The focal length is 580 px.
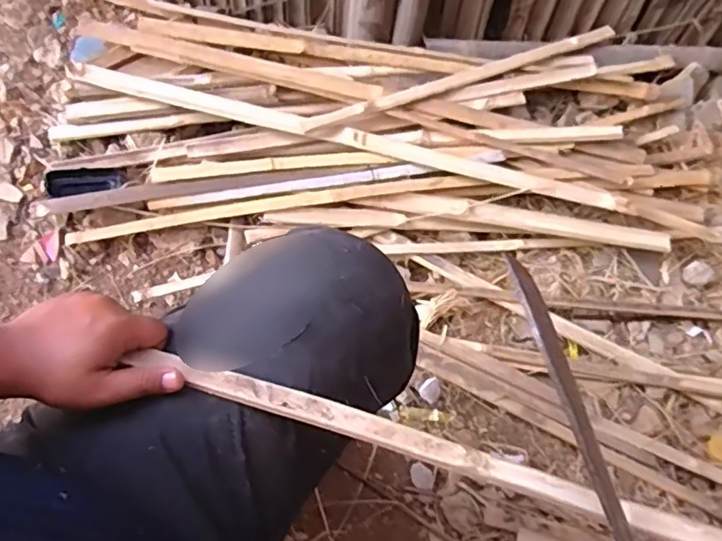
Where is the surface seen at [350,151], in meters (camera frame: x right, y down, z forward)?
(-0.018, -0.180, 0.898)

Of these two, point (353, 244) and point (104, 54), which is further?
point (104, 54)

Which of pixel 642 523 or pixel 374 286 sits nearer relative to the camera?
pixel 642 523

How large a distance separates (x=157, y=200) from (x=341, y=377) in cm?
53.2

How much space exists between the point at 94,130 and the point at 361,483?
0.678 meters

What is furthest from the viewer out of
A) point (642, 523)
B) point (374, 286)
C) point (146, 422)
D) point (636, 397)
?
point (636, 397)

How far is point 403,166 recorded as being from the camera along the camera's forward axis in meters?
0.910

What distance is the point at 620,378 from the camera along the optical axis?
862mm

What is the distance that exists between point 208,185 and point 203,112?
13.1cm

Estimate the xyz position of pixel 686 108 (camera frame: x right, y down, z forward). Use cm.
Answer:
(55.5, -27.7, 107.2)

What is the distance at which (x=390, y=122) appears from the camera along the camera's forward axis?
93.7 centimetres

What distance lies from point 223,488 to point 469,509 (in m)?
0.456

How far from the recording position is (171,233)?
2.929ft

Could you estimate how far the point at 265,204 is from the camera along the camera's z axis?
882 millimetres

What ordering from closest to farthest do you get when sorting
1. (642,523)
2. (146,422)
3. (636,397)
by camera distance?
(642,523) < (146,422) < (636,397)

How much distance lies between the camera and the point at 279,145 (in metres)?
0.899

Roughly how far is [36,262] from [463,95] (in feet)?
2.387

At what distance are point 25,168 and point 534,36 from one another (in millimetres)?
881

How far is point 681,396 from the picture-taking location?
2.874 ft

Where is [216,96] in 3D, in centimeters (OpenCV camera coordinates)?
(-23.0, -27.6, 92.0)

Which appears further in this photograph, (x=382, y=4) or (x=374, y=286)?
(x=382, y=4)

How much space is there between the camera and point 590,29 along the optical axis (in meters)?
1.051

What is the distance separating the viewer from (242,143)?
2.956ft
